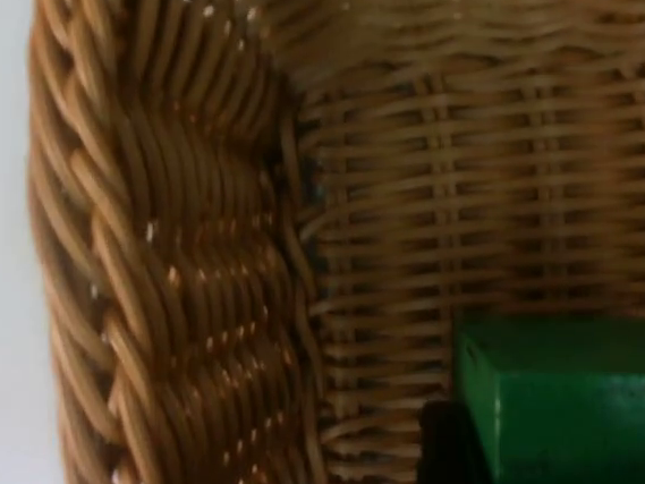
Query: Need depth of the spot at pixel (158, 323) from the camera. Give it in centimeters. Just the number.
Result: 10.7
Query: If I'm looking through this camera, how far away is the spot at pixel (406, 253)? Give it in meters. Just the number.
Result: 0.153
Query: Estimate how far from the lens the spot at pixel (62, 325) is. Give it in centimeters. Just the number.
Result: 10.3
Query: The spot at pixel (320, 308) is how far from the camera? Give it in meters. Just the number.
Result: 0.153
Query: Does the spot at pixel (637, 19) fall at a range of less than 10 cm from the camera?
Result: no
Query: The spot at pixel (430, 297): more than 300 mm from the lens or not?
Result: no
